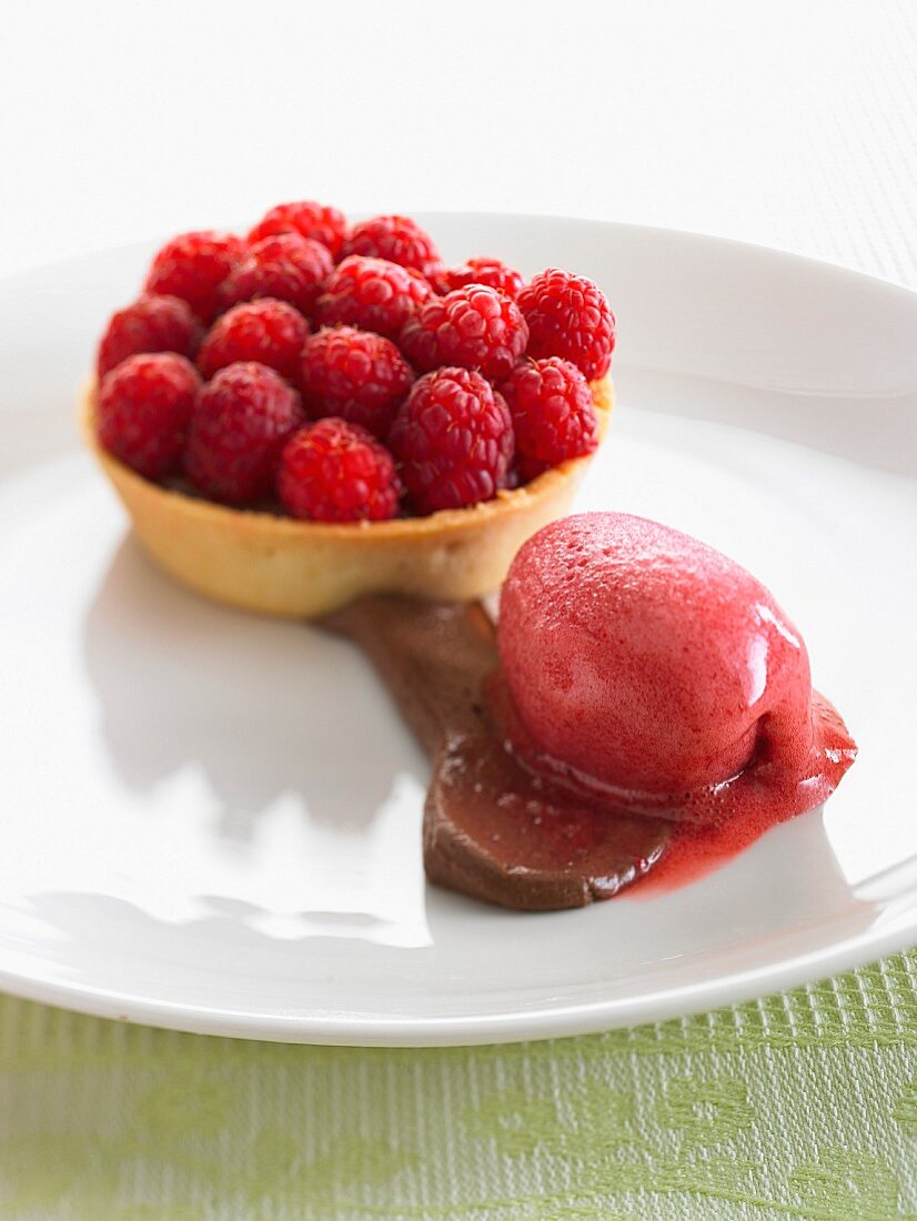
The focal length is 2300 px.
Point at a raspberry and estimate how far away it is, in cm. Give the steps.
Position in the image: (452, 440)
Opposite edges: (447, 508), (457, 369)
Span in pixels = sqrt((457 - 447)^2 + (508 - 369)^2) = 139 px
Real span: about 2.2 cm
Distance = focal length * real span / span in pixels = 2300 * 2.2 / 139 = 36.4 cm
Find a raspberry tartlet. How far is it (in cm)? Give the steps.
Position in the image: (345, 410)
Opposite edges: (86, 424), (610, 399)
Span in pixels = sqrt((610 - 86)^2 + (424 - 399)^2) = 525 px
Real span: about 8.5 cm
Distance = focal length * real span / span in pixels = 2300 * 8.5 / 525 = 37.2 cm
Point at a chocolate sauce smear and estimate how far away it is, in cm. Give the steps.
Position in the image: (484, 776)
Opposite edges: (369, 599), (584, 905)
Span in pixels = sqrt((584 - 369)^2 + (905 - 599)^2) = 374 px
Real span: about 5.4 cm
Distance = focal length * real span / span in pixels = 2300 * 5.4 / 374 = 33.2 cm
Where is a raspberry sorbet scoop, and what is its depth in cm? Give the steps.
Position in the image: (663, 674)
Opposite edges: (512, 566), (829, 791)
Span in pixels = sqrt((829 - 512)^2 + (791 - 566)^2) = 389 px
Real span: about 5.5 cm
Distance = focal length * real span / span in pixels = 2300 * 5.5 / 389 = 32.5 cm
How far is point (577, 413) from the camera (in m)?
0.370
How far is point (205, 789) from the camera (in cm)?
34.6
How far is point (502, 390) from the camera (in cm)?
36.6
